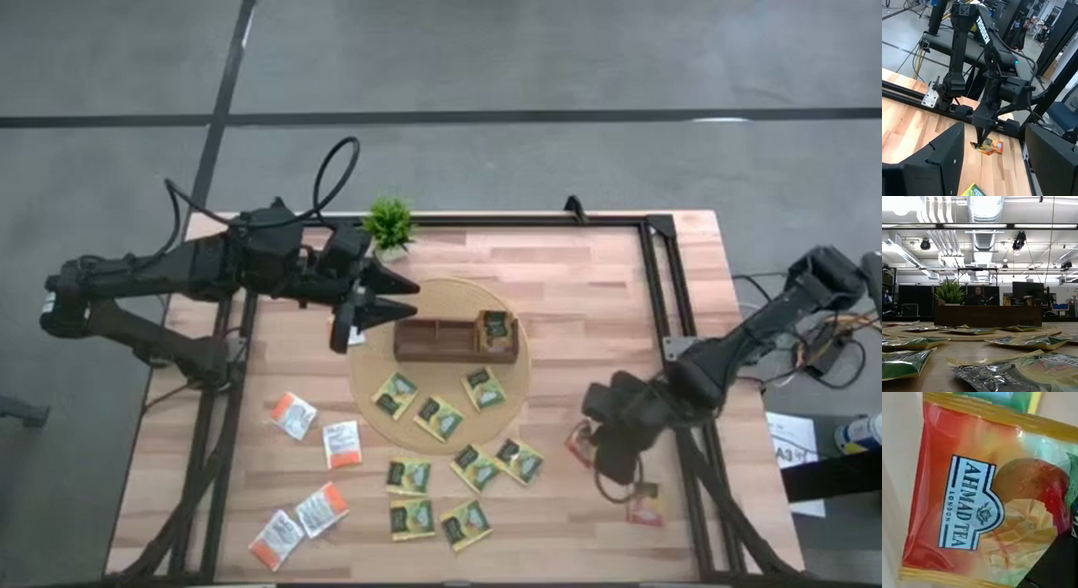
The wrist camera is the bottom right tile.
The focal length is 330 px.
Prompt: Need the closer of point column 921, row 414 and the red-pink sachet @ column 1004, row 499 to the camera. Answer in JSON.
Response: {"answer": "red-pink sachet @ column 1004, row 499"}

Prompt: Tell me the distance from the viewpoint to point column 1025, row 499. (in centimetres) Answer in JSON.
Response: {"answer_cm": 10.6}

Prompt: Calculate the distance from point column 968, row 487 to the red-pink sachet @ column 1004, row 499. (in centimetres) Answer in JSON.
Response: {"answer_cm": 1.2}

